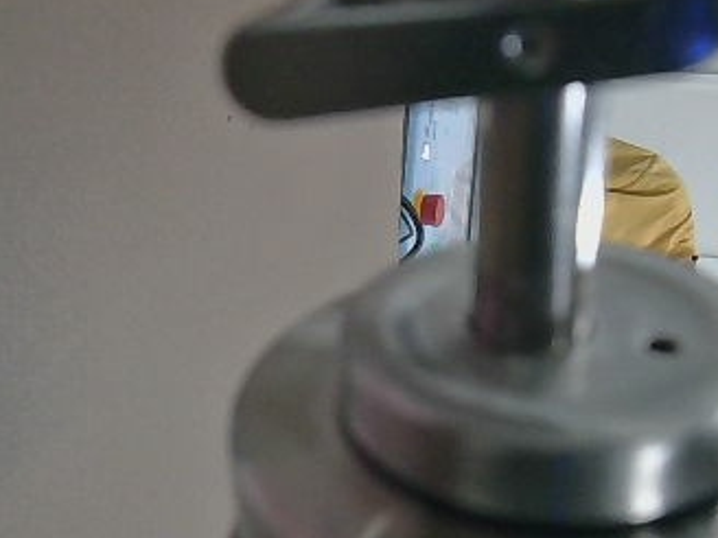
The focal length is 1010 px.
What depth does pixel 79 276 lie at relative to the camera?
0.318 m

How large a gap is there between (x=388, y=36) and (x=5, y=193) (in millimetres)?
177

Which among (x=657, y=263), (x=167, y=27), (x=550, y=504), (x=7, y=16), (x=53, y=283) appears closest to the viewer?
(x=550, y=504)

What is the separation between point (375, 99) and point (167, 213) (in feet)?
0.759

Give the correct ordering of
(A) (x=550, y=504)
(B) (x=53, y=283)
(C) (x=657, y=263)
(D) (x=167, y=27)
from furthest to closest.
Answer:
(D) (x=167, y=27) → (B) (x=53, y=283) → (C) (x=657, y=263) → (A) (x=550, y=504)

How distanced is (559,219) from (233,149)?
264 mm

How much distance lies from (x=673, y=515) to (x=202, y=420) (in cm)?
28.9

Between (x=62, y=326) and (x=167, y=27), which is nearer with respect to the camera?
(x=62, y=326)

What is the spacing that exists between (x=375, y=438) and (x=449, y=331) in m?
0.022

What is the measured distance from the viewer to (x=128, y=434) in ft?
1.177

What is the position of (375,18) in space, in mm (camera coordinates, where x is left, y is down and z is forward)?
(-2, -32, 135)

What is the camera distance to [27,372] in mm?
302

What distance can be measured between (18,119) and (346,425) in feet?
0.549

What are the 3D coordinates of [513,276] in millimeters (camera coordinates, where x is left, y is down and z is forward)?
(-23, 1, 151)

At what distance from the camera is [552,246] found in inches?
5.85

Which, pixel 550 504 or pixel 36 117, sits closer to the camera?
pixel 550 504

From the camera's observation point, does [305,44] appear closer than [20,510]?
Yes

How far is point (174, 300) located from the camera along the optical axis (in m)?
0.373

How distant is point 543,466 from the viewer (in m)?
0.135

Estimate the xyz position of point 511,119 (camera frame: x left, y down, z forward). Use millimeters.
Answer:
(-21, -21, 143)

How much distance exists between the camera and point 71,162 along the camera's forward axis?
305 millimetres

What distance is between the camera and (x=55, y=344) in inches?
12.27

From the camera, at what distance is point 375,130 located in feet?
1.758
